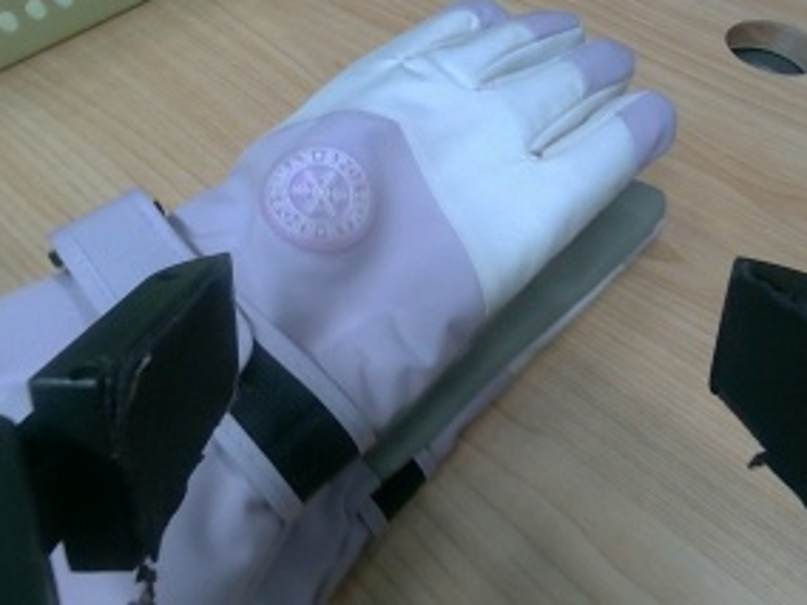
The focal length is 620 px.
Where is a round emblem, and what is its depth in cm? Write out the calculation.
Location: (316, 186)
Edges: (265, 198), (370, 198)
Apparent size = 370 - 265 = 105 px
True size ≈ 2.7 cm
Depth = focal length * true size / apparent size = 620 * 2.7 / 105 = 15.9 cm
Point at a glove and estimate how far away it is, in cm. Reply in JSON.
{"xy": [396, 208], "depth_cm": 16.2}
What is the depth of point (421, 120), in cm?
17.4
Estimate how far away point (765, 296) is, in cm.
8.3
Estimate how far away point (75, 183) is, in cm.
26.3
